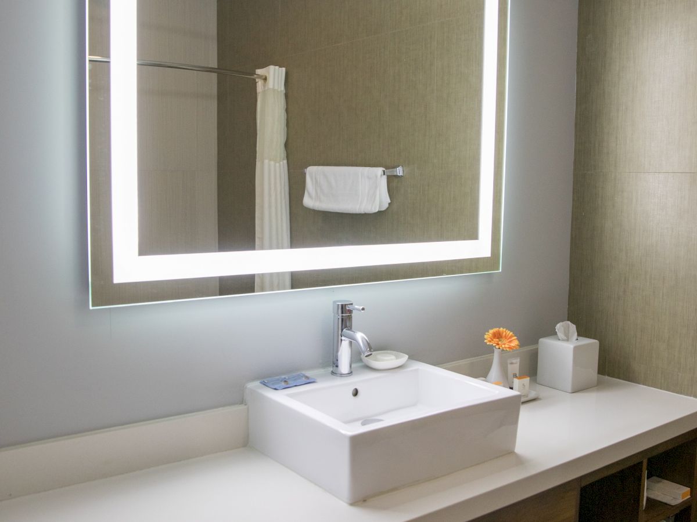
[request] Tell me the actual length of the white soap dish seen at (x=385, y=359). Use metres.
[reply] 0.11 m or so.
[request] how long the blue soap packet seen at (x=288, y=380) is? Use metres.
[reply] around 0.12 m
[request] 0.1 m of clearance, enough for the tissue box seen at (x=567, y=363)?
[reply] no
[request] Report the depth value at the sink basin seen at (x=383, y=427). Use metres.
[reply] Close to 1.97 m.
